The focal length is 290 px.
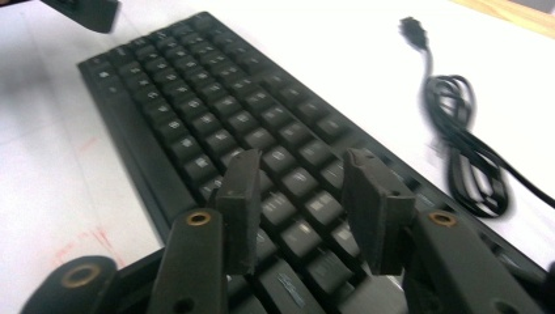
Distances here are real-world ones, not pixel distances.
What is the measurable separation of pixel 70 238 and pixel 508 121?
29.3 cm

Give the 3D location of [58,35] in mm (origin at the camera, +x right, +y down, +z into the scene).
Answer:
(-230, -127, 296)

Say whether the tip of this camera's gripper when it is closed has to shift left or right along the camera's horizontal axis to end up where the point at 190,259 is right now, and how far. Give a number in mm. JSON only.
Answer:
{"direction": "left", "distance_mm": 26}

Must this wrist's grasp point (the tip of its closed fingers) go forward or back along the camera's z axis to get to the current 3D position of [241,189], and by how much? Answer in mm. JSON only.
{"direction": "back", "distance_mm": 37}

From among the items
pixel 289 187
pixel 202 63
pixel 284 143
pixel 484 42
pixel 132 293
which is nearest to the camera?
pixel 132 293

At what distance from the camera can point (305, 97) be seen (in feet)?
0.622

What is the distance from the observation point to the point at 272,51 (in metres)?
0.260

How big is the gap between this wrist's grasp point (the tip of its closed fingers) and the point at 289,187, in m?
0.037

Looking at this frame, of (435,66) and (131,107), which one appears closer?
(131,107)

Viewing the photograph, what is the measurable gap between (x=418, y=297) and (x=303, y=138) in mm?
112

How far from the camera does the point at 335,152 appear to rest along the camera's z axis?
16.4 centimetres

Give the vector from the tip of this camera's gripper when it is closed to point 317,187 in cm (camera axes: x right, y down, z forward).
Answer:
(1.2, 1.0, 3.5)

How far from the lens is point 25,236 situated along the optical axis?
0.161 meters

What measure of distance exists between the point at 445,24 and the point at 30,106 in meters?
0.385

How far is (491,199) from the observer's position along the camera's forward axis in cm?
14.4

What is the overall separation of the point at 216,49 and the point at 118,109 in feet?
0.303

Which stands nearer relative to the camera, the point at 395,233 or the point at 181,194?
the point at 395,233

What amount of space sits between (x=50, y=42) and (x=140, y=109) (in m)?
0.183

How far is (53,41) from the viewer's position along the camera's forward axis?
289 millimetres

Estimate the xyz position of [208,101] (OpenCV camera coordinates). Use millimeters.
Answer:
(-47, -38, 194)

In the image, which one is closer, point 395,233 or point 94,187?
point 395,233

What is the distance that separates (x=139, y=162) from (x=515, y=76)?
29.2 cm

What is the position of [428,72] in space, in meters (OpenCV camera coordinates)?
(0.124, -0.069, 0.232)

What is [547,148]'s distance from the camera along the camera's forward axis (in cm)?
18.5

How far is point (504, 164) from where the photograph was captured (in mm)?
149

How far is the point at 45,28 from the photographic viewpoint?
30.6cm

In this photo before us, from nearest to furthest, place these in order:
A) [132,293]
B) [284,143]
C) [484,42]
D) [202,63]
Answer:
[132,293] → [284,143] → [202,63] → [484,42]
